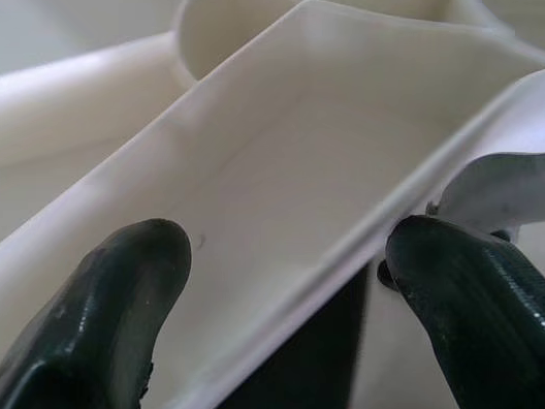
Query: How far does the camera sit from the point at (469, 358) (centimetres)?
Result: 6.8 cm
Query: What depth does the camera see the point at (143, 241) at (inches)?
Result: 3.1 in
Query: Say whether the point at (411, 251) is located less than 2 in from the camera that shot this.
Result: No
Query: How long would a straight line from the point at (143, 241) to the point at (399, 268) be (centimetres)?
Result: 5.8 cm
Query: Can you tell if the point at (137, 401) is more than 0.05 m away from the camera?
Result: Yes
